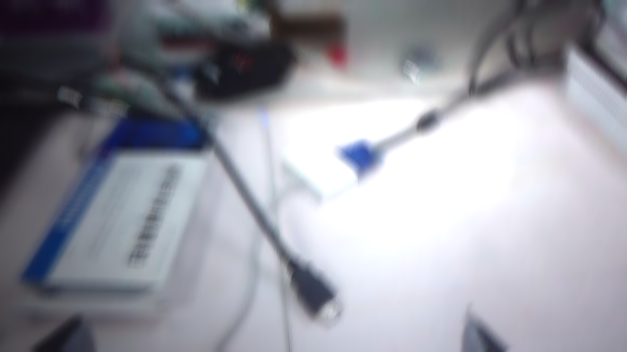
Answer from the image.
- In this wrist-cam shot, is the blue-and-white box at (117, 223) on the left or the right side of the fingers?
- Left
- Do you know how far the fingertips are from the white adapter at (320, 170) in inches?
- Roughly 12.9 in
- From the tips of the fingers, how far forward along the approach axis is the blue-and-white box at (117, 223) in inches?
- Roughly 8.9 in
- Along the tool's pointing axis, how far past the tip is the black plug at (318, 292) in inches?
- Roughly 6.7 in
